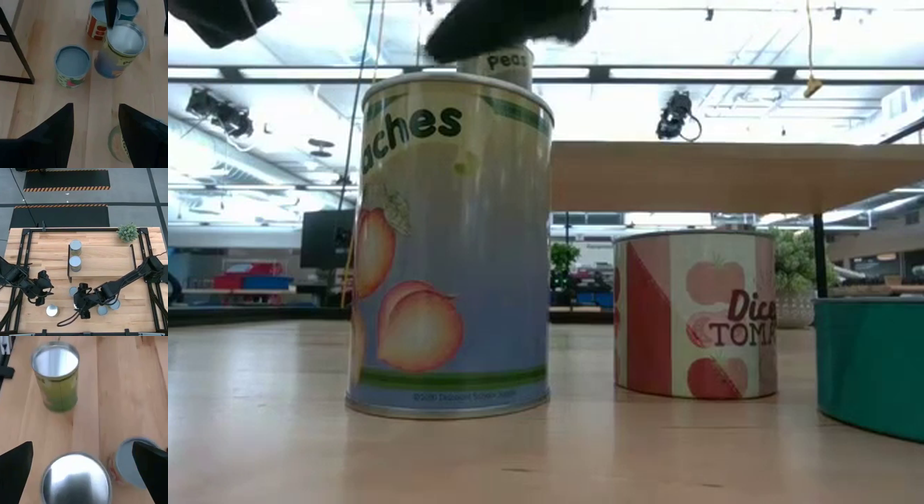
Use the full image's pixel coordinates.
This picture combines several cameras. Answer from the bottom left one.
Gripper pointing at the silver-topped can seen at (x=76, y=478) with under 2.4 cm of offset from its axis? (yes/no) No.
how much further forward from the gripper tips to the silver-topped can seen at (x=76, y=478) About 0.8 in.
